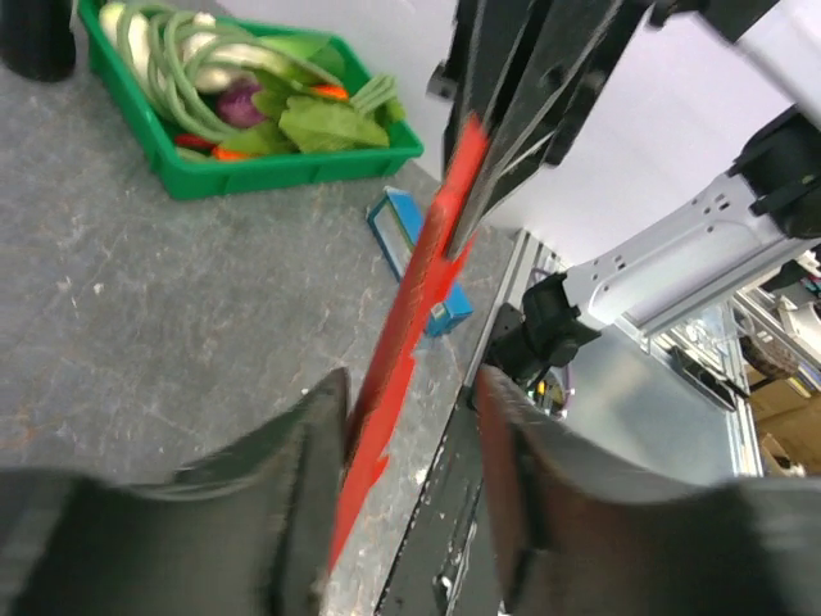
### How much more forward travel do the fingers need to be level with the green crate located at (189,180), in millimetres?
Roughly 341 mm ahead of the tips.

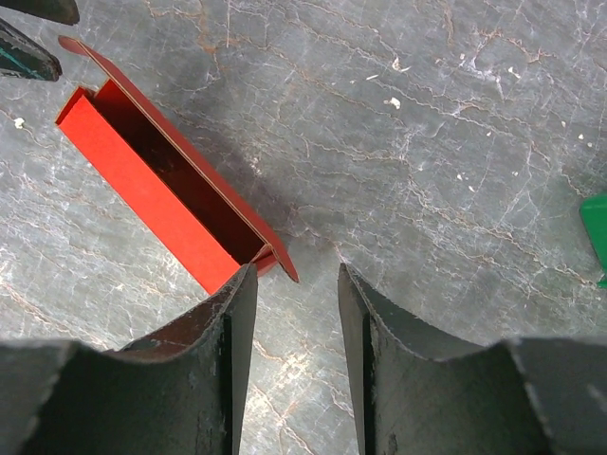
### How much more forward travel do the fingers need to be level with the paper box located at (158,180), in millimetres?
Roughly 52 mm ahead of the tips.

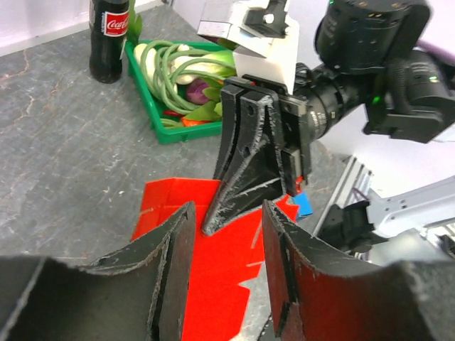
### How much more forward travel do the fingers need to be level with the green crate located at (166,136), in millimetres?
Roughly 312 mm ahead of the tips.

